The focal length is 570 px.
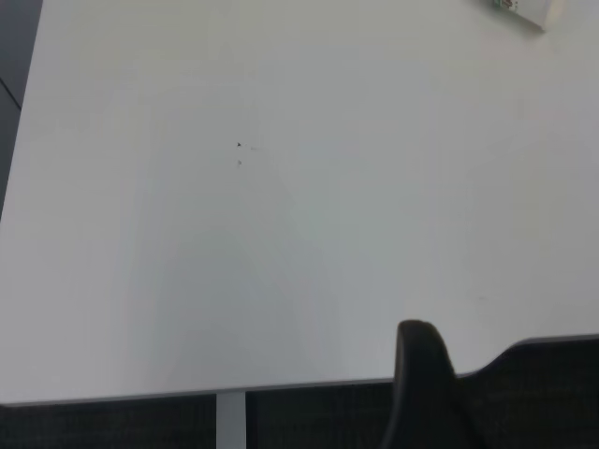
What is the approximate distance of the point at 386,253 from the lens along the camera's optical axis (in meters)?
0.52

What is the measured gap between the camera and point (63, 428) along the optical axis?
1286 mm

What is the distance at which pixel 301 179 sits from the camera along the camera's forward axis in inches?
21.88

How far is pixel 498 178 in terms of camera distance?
554 millimetres

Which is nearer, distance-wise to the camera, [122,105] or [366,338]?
[366,338]

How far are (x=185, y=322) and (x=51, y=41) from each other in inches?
14.36

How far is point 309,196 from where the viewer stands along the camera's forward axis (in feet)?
1.80

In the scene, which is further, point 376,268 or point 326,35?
point 326,35

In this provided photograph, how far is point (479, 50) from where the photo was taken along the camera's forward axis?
0.62 metres

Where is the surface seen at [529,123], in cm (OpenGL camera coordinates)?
(22.5, 10.9, -58.1)

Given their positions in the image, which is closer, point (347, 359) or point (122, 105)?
point (347, 359)

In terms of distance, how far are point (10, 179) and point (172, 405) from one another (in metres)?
0.87

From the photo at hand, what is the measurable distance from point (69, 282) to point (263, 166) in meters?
0.21

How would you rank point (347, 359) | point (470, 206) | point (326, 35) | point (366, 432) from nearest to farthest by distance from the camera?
point (347, 359), point (470, 206), point (326, 35), point (366, 432)

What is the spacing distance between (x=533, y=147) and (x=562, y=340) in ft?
0.64

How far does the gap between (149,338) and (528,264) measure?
0.34 m

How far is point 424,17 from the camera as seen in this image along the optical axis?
645mm

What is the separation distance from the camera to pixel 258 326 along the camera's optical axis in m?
0.49

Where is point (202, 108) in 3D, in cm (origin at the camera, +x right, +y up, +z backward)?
(-10.7, 12.7, -59.4)

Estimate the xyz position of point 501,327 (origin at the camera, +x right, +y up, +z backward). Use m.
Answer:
(0.165, -0.082, -0.488)

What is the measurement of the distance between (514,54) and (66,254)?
496 mm

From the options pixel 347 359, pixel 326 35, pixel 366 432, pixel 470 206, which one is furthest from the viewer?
pixel 366 432

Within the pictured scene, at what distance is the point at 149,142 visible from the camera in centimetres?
57.6
